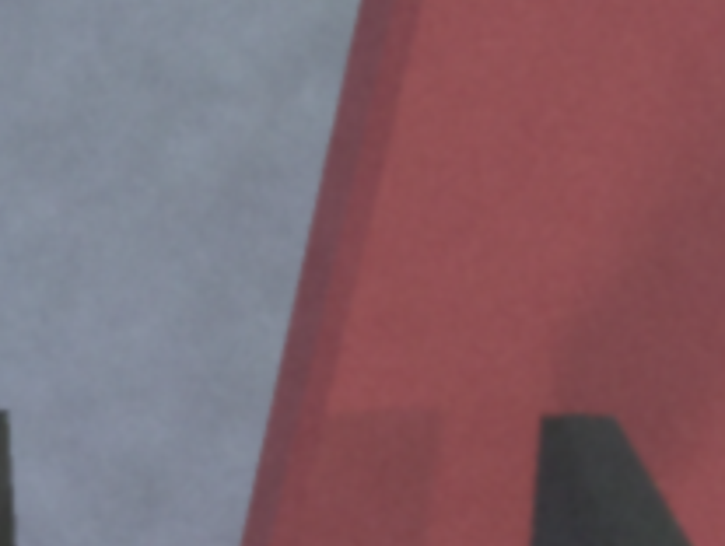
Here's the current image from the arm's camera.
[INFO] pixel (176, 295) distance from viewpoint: 1.14 metres.
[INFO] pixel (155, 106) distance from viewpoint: 1.08 metres.
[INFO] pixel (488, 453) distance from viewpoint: 0.13 metres.
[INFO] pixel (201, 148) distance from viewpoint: 1.09 metres.
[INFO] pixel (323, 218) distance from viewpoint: 0.14 metres.
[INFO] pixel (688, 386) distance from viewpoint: 0.13 metres.
